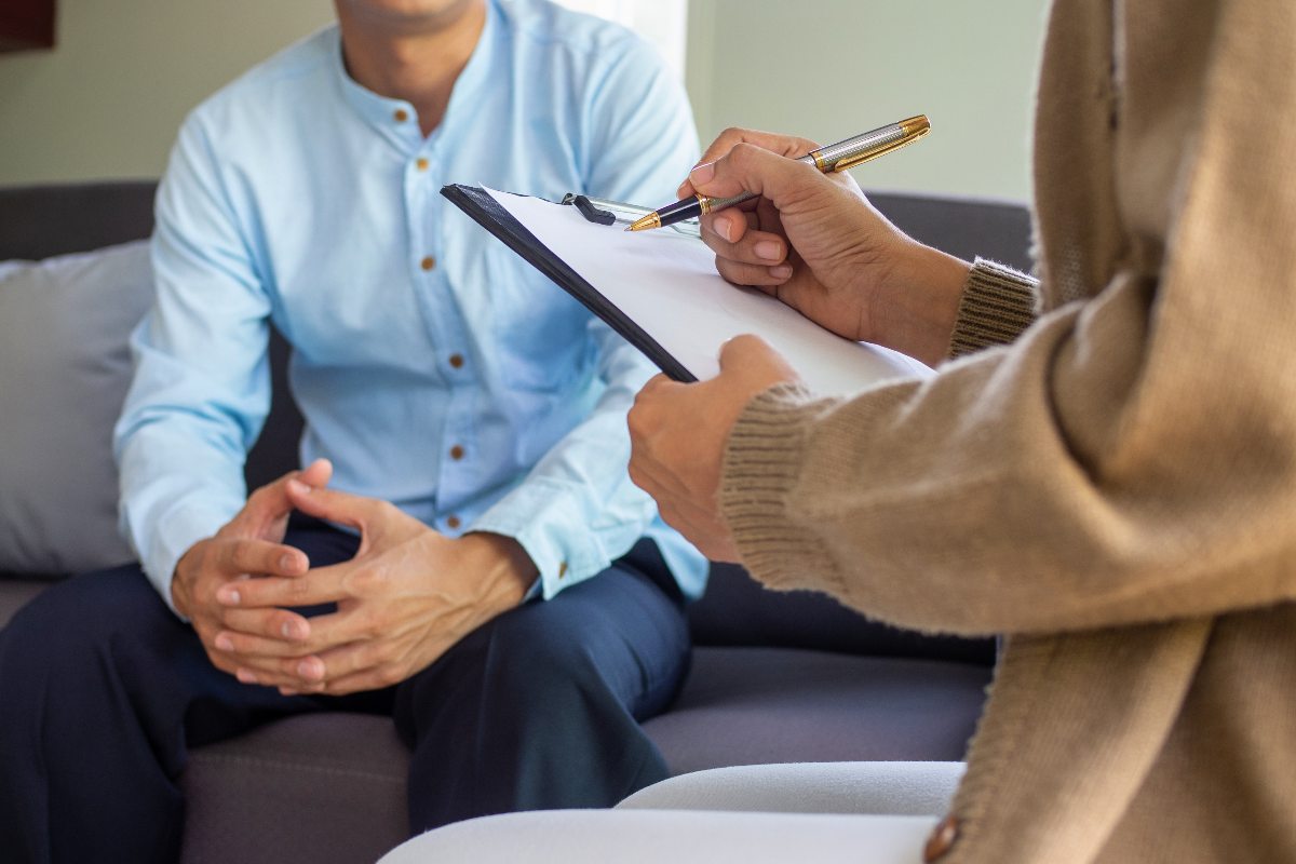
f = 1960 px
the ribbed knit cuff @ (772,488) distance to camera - 70 cm
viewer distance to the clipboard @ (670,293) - 84 cm
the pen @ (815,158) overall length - 15 cm
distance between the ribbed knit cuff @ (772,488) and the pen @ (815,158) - 28 cm
